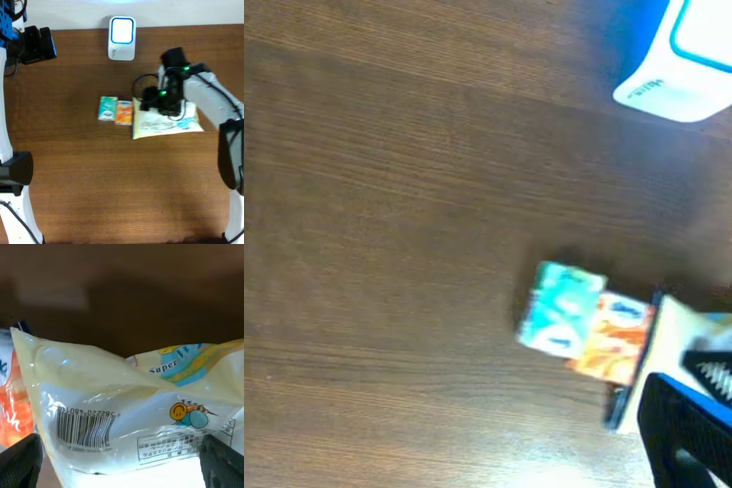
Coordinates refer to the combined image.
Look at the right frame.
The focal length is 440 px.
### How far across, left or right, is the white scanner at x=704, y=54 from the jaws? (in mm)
right 213 mm

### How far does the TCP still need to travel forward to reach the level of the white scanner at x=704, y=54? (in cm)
29.6 cm

